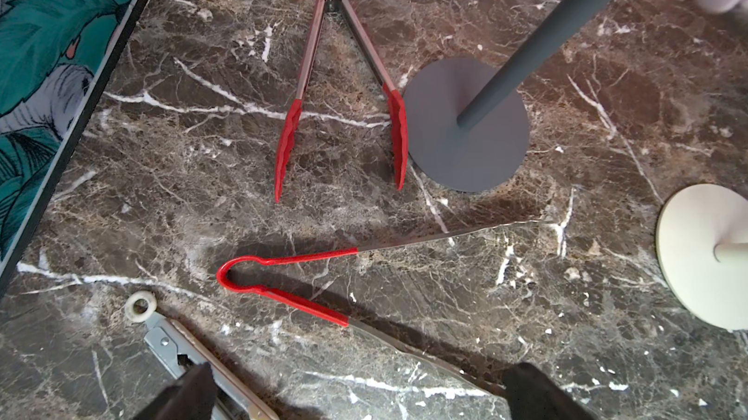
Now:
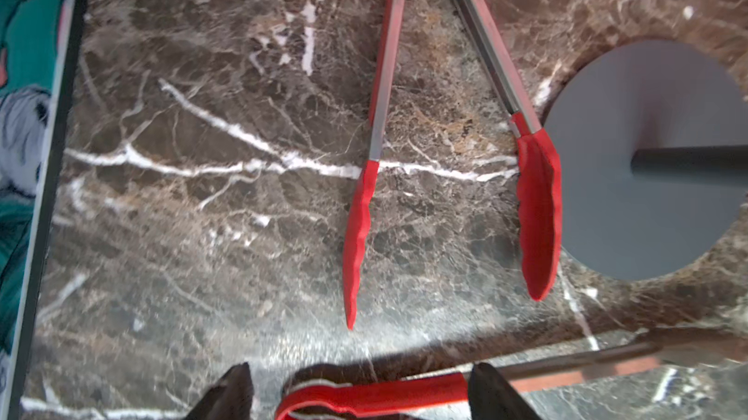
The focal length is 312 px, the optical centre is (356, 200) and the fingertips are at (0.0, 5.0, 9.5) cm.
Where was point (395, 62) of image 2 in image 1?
[314, 54]
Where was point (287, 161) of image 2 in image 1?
[247, 107]
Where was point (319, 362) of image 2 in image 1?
[255, 242]
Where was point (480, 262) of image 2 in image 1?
[370, 177]
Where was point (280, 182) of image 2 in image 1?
[241, 119]
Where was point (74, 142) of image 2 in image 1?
[111, 87]
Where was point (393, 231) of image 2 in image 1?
[312, 154]
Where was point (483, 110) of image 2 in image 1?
[369, 88]
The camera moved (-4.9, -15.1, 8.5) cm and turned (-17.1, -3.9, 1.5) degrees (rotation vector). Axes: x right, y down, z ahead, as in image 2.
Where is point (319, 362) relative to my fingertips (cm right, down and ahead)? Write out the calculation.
In image 1: (255, 242)
Lens distortion: small
Corrected for the turn = (255, 242) rotated by (17.1, 3.9, -1.5) degrees = (278, 151)
Parallax in y = 151 − 362 = -211 px
Pixels from centre = 151 − 200 = -49 px
Depth = (focal length × move down − pixels from centre × move ahead) ÷ parallax = (312 × (-15.1) − (-49) × 8.5) ÷ (-211) = (-4711.2 − (-416.5)) ÷ (-211) = -4294.7 ÷ (-211) = 20.4 cm
Right of the camera ≈ -2.4 cm
Down from the camera ≈ 9.8 cm
From the fingertips = (right, down, depth) − fingertips = (-2.4, 9.8, 20.4) − (0.0, 5.0, 9.5) = (-2.4, 4.8, 10.9) cm
Between the fingers? no
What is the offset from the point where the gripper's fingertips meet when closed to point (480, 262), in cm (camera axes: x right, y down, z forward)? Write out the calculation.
In image 1: (370, 177)
Lens distortion: small
Corrected for the turn = (370, 177) rotated by (17.1, 3.9, -1.5) degrees = (391, 77)
Parallax in y = 77 − 262 = -185 px
Pixels from centre = 77 − 200 = -123 px
Depth = (focal length × move down − pixels from centre × move ahead) ÷ parallax = (312 × (-15.1) − (-123) × 8.5) ÷ (-185) = (-4711.2 − (-1045.5)) ÷ (-185) = -3665.7 ÷ (-185) = 19.8 cm
Right of the camera ≈ 7.9 cm
Down from the camera ≈ 3.6 cm
From the fingertips = (right, down, depth) − fingertips = (7.9, 3.6, 19.8) − (0.0, 5.0, 9.5) = (7.9, -1.4, 10.3) cm
Between the fingers? no
